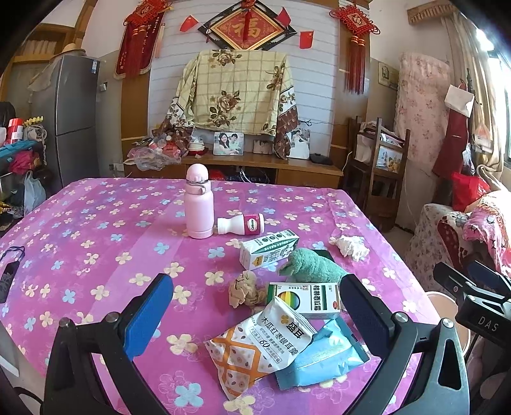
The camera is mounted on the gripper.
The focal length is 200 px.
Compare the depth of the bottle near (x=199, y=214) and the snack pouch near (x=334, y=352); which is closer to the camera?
snack pouch
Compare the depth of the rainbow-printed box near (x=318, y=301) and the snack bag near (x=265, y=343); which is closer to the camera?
snack bag
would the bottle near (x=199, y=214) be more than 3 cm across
yes
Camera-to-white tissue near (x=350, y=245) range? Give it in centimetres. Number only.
41.3
